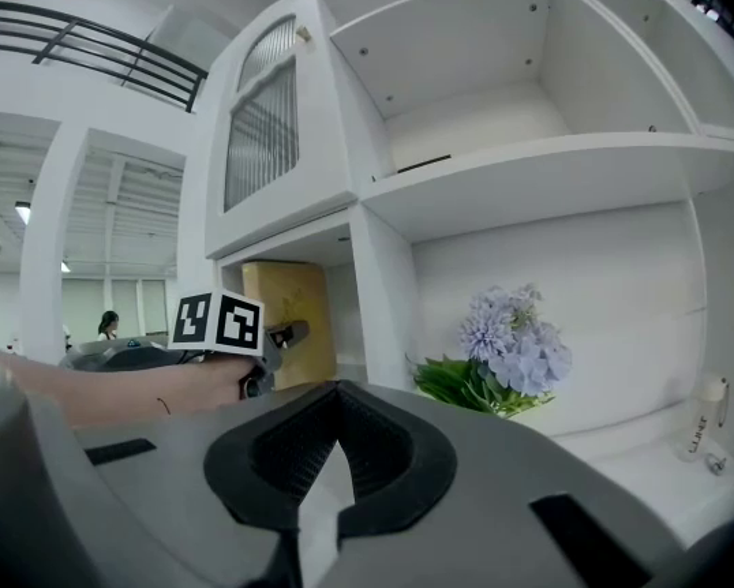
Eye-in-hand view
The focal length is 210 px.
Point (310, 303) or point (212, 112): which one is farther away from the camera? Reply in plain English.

Out of point (310, 303) and point (212, 112), the one further from the camera is point (212, 112).

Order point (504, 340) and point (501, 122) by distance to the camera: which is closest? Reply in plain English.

In the comparison between point (504, 340) and point (501, 122), the closer to the camera is point (504, 340).

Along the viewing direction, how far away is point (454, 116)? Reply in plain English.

The range from the camera to point (454, 116) is 32.8cm.

